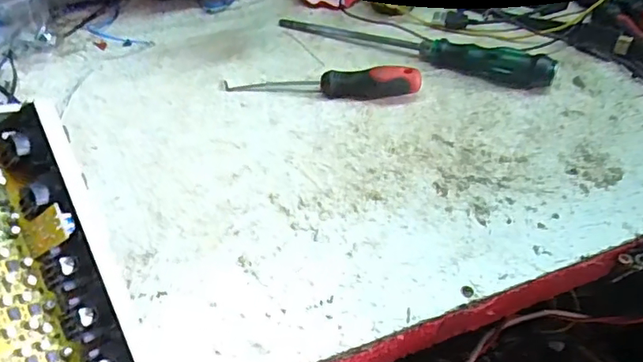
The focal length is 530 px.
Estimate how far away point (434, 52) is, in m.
0.448
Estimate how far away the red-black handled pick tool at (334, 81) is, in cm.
43.1
